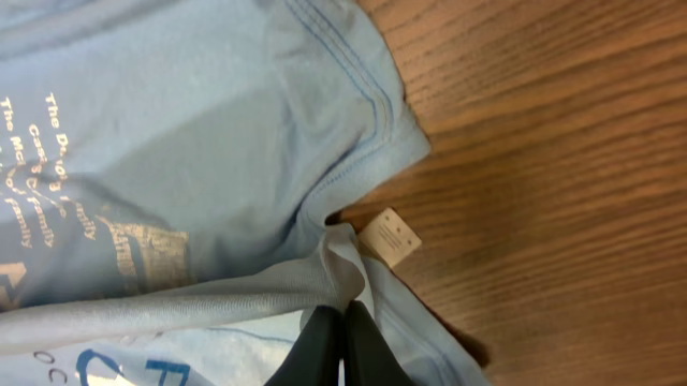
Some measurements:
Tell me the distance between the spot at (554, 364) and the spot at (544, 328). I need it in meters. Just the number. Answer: 0.021
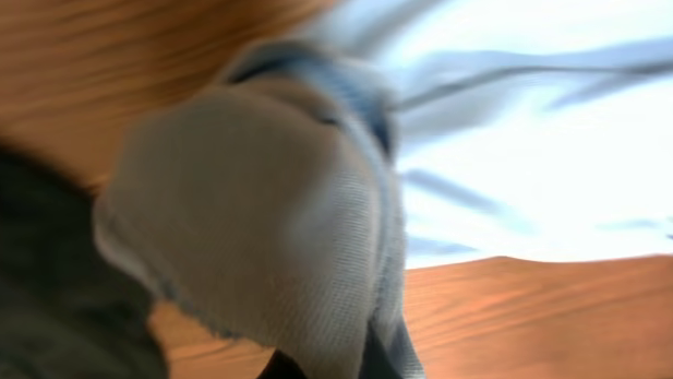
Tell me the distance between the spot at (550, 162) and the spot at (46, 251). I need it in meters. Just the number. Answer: 0.296
